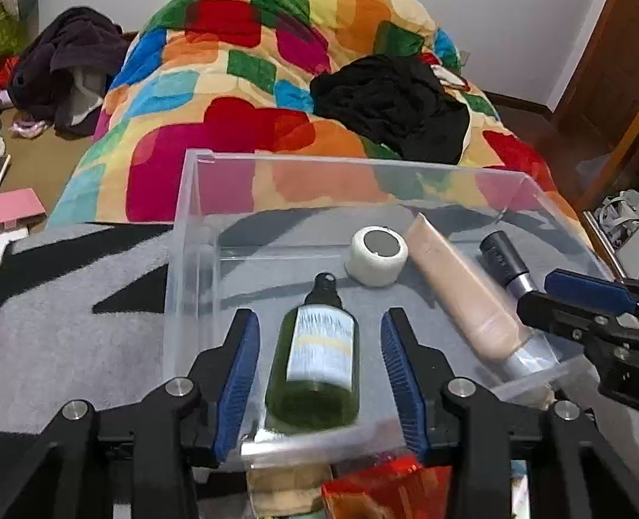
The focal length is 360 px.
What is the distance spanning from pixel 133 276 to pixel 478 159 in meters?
0.593

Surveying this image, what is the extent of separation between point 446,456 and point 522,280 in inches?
8.68

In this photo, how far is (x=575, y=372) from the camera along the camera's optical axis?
0.449 ft

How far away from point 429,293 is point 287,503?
17.0 cm

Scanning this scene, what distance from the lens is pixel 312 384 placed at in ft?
0.444

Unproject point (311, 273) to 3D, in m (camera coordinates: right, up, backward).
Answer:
(-0.005, -0.009, -0.246)

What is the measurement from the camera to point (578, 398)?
0.670ft

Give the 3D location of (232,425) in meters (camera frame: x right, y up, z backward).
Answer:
(-0.021, -0.040, -0.078)

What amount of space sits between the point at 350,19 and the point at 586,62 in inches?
78.18

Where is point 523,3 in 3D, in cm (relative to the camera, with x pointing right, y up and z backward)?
(116.1, 140.9, -140.7)

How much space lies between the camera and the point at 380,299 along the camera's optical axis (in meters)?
0.241

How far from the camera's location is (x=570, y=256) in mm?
215

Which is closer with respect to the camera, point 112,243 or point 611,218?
point 112,243

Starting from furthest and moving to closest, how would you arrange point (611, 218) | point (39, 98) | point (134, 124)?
point (611, 218) → point (39, 98) → point (134, 124)

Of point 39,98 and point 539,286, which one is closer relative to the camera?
point 539,286

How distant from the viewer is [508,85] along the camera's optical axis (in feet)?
6.283

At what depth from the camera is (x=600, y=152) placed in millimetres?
1632

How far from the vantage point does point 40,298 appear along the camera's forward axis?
18.6 centimetres

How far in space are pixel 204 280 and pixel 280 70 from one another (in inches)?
22.49

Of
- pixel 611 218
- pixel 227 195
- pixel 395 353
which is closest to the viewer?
pixel 395 353

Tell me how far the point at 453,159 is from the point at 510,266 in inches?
15.60

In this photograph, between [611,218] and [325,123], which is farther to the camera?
[611,218]

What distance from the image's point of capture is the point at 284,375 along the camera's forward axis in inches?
5.58
